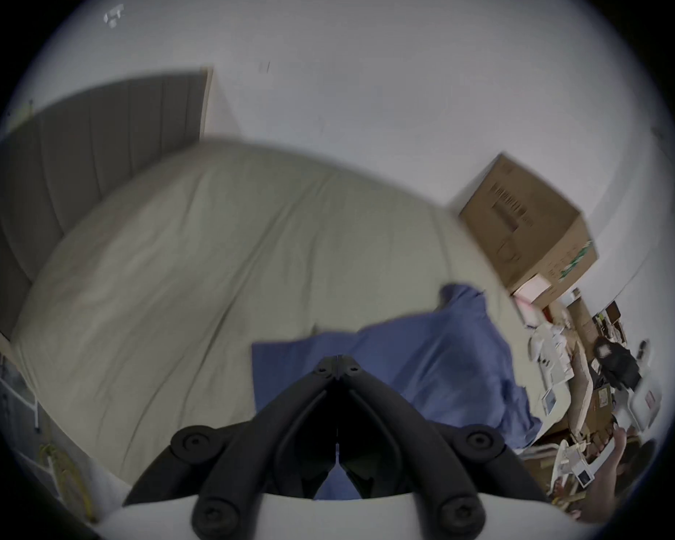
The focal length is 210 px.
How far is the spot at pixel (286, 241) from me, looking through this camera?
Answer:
0.419 m
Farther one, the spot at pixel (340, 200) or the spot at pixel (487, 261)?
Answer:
the spot at pixel (487, 261)
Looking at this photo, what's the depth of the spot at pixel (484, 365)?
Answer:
0.378 m
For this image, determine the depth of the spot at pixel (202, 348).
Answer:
0.228 m
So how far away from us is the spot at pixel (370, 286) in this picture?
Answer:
0.416 m
